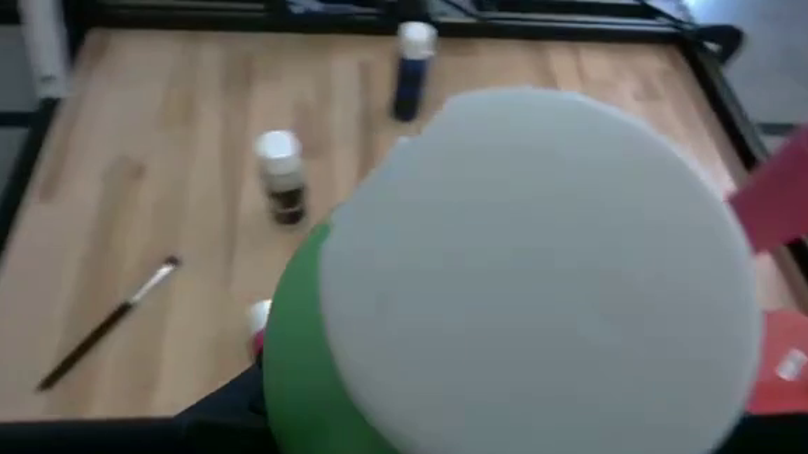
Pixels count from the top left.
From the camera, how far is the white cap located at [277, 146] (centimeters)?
33.2 centimeters.
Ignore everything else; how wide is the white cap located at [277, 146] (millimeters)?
28 millimeters.
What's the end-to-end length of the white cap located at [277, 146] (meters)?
0.044 meters.
